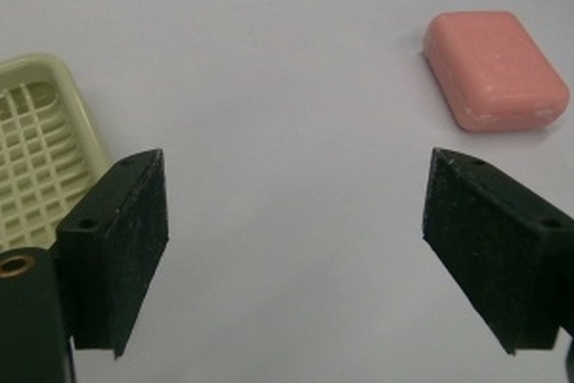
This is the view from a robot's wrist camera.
Prompt: If the pink soap bar were pushed to the left in the image, would it end up nearer the photo's centre?
Response: yes

Prompt: If this photo were printed on thin paper and viewed from the front, which side would the pink soap bar be on, left or right?
Response: right

